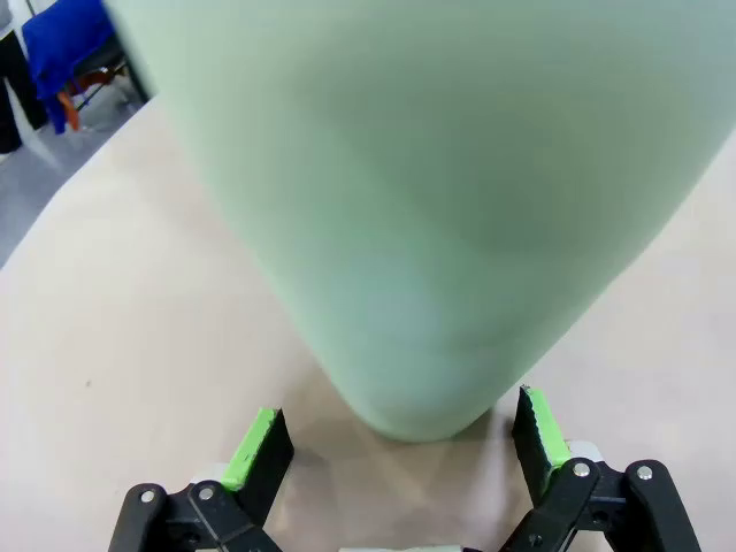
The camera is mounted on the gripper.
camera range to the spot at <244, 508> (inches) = 4
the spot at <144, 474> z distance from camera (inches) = 6
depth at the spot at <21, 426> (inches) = 6
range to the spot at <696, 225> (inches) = 8
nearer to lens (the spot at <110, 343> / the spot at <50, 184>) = spot at <110, 343>
